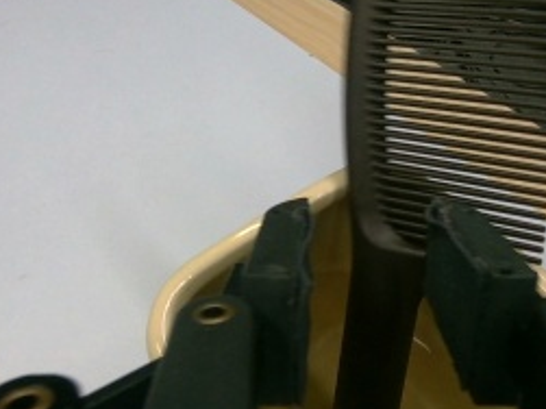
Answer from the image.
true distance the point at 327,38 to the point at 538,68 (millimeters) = 324
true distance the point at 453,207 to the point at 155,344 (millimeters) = 62
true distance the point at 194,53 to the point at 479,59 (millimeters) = 282
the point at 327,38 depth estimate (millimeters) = 397
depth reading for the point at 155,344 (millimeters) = 80
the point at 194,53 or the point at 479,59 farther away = point at 194,53
